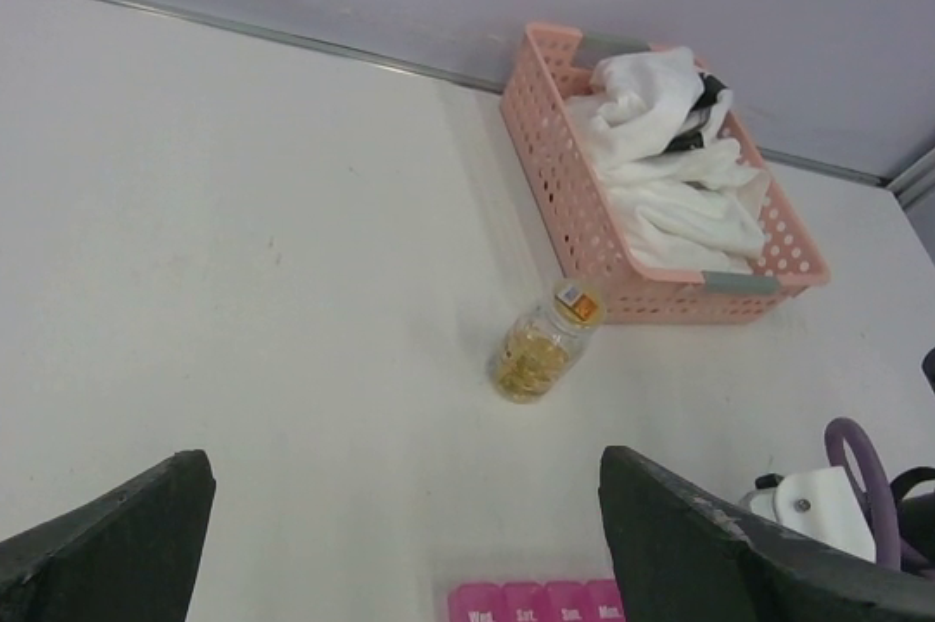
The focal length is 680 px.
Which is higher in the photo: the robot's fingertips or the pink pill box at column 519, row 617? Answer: The robot's fingertips
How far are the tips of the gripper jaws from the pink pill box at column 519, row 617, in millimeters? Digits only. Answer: 274
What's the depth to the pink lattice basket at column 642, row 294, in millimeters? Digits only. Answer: 523
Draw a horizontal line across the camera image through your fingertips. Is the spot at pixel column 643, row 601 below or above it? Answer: Below
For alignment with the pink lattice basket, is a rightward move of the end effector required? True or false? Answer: True
